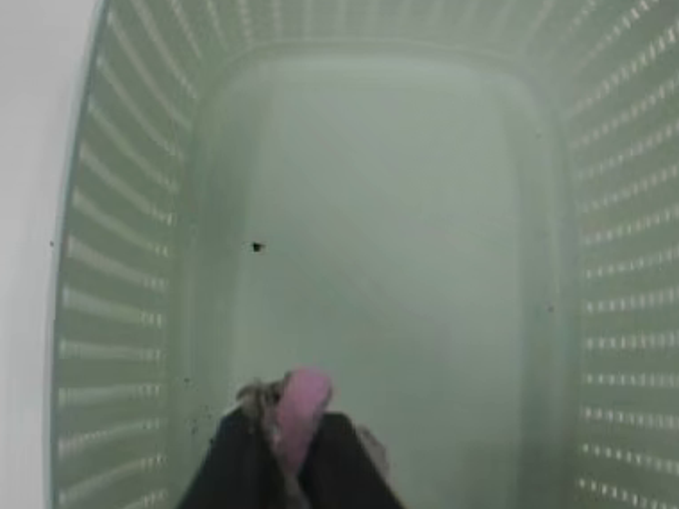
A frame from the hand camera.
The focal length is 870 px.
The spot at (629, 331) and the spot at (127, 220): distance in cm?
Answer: 14.6 cm
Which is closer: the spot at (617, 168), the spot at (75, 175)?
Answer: The spot at (75, 175)
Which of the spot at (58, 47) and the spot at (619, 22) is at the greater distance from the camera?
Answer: The spot at (58, 47)
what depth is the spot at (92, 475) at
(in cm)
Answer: 19.9 cm
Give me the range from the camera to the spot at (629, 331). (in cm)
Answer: 25.6 cm
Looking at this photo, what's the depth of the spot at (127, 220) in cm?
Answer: 24.3 cm
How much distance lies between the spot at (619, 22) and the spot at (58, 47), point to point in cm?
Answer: 17.7 cm
